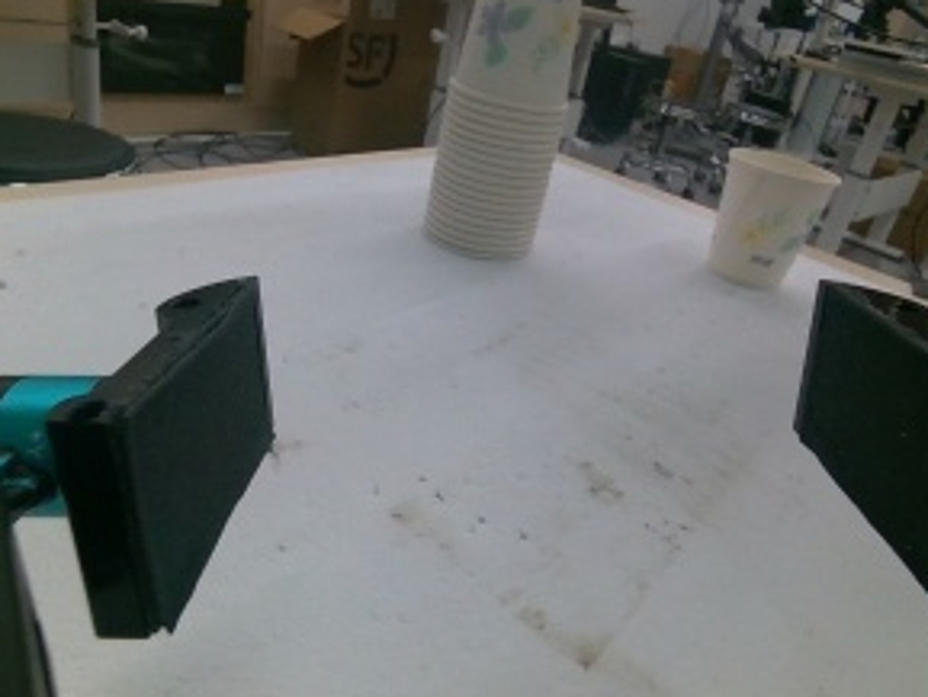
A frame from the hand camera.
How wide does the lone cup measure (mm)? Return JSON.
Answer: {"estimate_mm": 59}
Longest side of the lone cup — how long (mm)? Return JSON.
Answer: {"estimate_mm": 97}
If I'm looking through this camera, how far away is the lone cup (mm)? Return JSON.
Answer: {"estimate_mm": 452}
